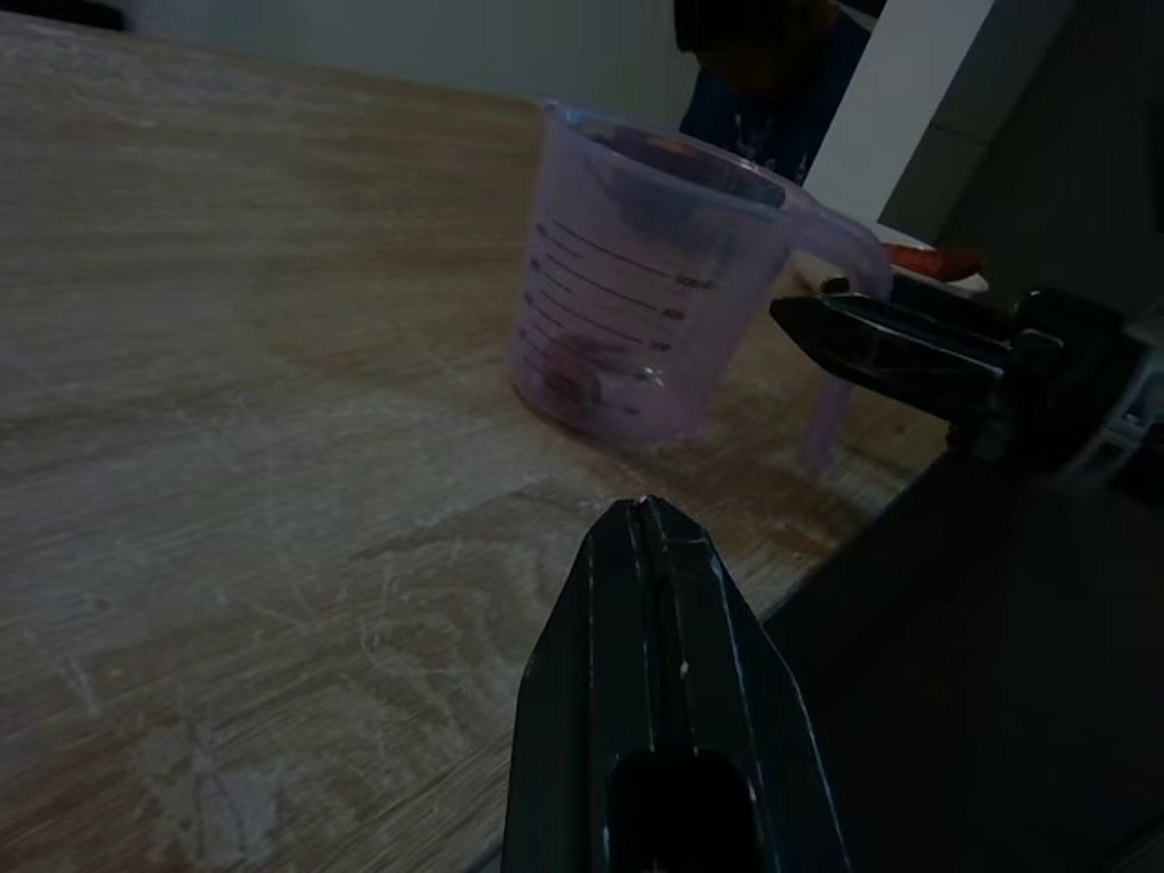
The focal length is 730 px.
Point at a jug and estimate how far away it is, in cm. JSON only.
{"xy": [664, 237], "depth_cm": 23.4}
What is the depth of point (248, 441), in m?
0.220
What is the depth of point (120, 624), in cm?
15.8
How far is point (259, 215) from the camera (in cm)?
36.0
